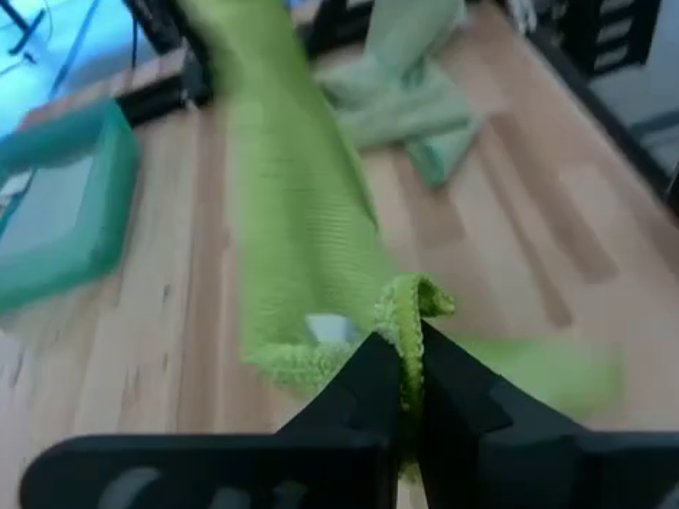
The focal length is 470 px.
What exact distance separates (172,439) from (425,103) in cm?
46.7

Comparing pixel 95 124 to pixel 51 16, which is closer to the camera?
pixel 95 124

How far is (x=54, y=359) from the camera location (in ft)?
1.439

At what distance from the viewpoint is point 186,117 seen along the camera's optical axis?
0.642 metres

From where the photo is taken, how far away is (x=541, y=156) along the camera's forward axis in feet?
1.329

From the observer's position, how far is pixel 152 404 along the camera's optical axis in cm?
37.5

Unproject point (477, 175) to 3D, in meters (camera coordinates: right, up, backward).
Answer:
(0.124, 0.071, -0.415)

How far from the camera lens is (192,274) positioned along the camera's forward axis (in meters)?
0.452

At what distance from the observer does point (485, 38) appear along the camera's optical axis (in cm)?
53.9

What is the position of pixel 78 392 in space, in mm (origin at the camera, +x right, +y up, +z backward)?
(-224, -119, -405)

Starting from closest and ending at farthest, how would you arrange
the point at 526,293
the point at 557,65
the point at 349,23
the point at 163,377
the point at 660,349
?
the point at 660,349, the point at 526,293, the point at 163,377, the point at 557,65, the point at 349,23

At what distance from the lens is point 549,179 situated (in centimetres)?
38.7

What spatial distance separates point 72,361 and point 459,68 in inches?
19.43

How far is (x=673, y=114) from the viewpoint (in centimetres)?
136.8

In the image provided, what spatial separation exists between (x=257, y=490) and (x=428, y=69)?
0.522 m

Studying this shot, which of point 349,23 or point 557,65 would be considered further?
point 349,23

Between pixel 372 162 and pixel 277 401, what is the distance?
0.249m

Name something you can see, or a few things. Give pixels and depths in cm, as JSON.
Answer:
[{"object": "teal tray", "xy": [28, 212], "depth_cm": 57.3}]
